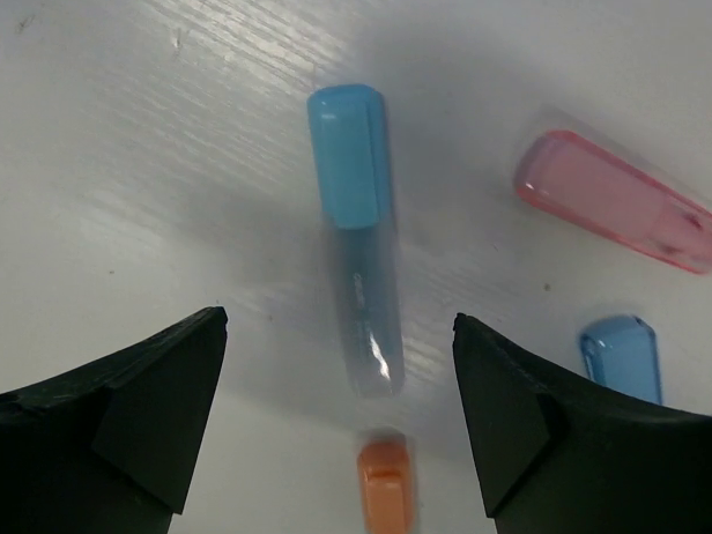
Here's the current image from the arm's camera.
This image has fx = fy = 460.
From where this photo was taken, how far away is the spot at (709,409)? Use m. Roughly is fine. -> 0.20 meters
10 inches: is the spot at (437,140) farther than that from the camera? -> nope
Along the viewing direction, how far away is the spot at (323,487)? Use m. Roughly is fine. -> 0.22 meters
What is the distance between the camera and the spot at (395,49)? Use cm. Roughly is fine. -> 15 centimeters
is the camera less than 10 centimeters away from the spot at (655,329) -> nope
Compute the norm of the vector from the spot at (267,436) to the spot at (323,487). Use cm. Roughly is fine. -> 4 centimeters
